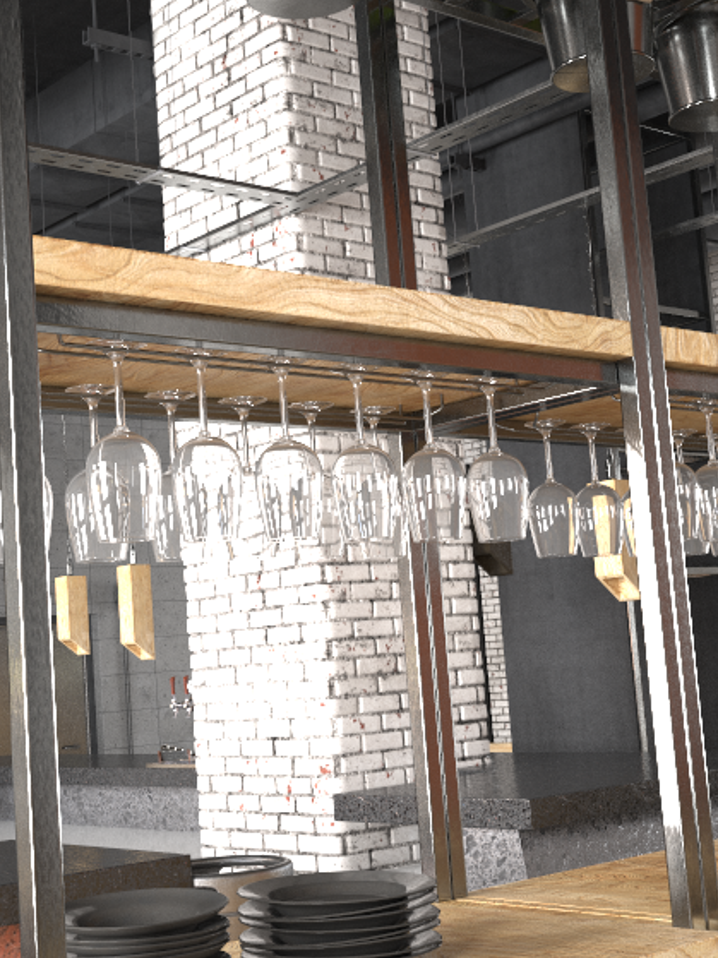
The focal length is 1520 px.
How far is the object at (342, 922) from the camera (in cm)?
230.9
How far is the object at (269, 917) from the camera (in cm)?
231.1
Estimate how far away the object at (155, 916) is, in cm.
210.3
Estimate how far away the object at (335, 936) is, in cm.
230.7
